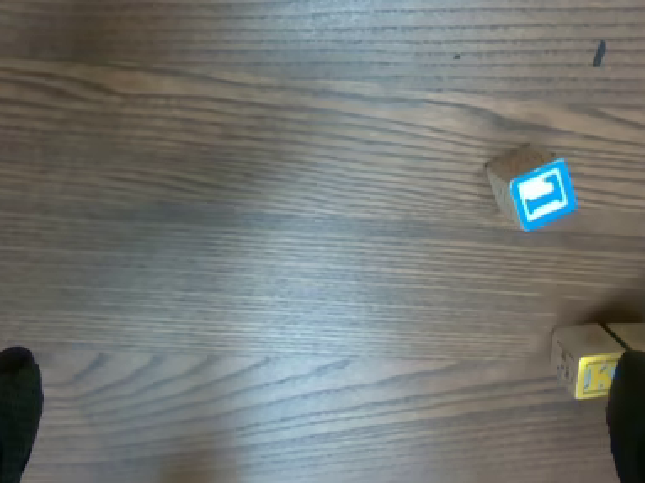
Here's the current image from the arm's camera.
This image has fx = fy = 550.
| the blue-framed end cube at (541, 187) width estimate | 3.0cm |
